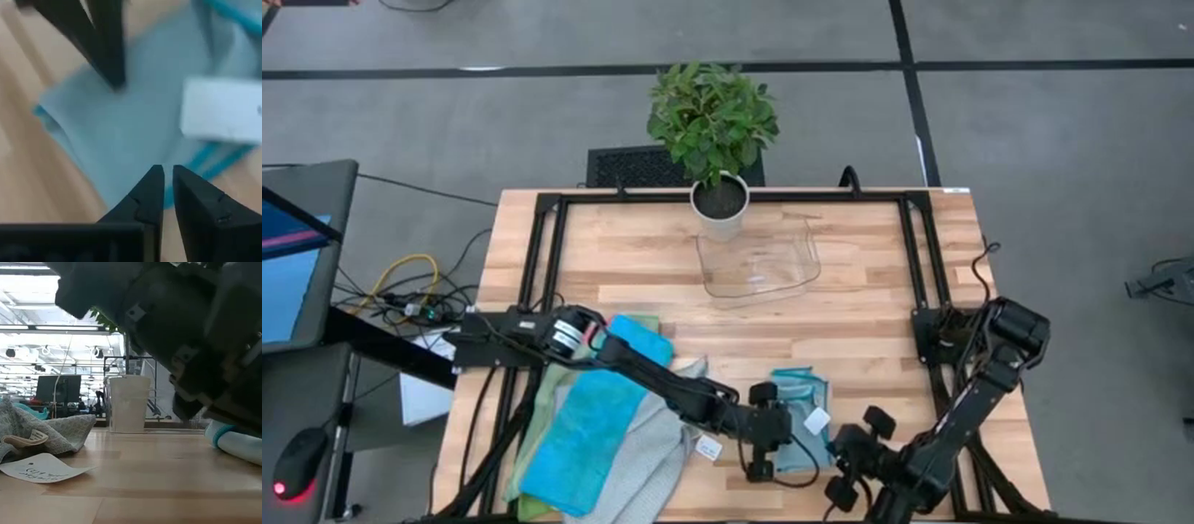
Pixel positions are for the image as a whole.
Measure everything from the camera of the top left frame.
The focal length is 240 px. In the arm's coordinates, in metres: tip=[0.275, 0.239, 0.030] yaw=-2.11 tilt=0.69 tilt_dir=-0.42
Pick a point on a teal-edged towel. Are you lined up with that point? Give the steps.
Teal-edged towel: pixel (129, 123)
Where the gripper would land, going straight down: (169, 182)
Error right in the image ≈ -0.026 m
Error up in the image ≈ 0.042 m
Image right, in the arm's axes = (cos(yaw), sin(yaw)) = (cos(-2.11), sin(-2.11)) = (-0.513, -0.858)
Image up, in the arm's axes = (-sin(yaw), cos(yaw)) = (0.858, -0.513)
Move = error right × image right + error up × image up = -0.026 × (-0.513, -0.858) + 0.042 × (0.858, -0.513) = (0.049, 0.001) m
Target = tip + move = (0.275, 0.239) + (0.049, 0.001) = (0.324, 0.240) m
Distance to move = √(0.049² + 0.001²) = 0.049 m
Lined up (within 0.02 m)? 0.049 ≥ 0.02, so no
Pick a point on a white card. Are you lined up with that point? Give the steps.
White card: pixel (228, 110)
Where the gripper would land, going straight down: (169, 182)
Error right in the image ≈ 0.035 m
Error up in the image ≈ 0.037 m
Image right, in the arm's axes = (cos(yaw), sin(yaw)) = (cos(-2.11), sin(-2.11)) = (-0.513, -0.858)
Image up, in the arm's axes = (-sin(yaw), cos(yaw)) = (0.858, -0.513)
Move = error right × image right + error up × image up = 0.035 × (-0.513, -0.858) + 0.037 × (0.858, -0.513) = (0.014, -0.049) m
Target = tip + move = (0.275, 0.239) + (0.014, -0.049) = (0.289, 0.190) m
Distance to move = √(0.014² + (-0.049)²) = 0.051 m
Lined up (within 0.02 m)? 0.051 ≥ 0.02, so no
